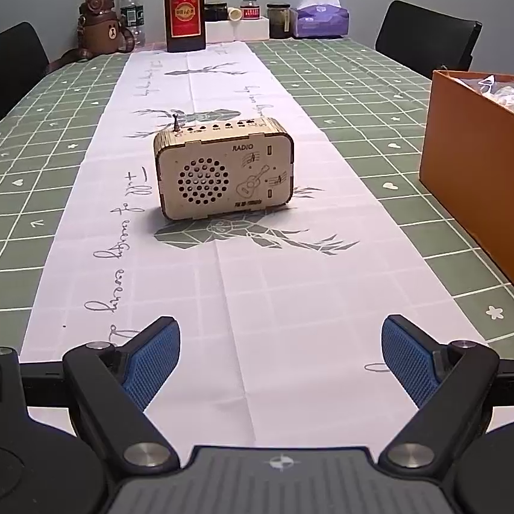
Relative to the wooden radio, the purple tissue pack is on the right in the image.
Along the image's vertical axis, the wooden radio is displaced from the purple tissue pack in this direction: down.
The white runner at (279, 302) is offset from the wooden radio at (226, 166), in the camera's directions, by 4.3cm to the right, 9.8cm down and 6.5cm back.
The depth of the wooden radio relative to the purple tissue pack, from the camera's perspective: closer.
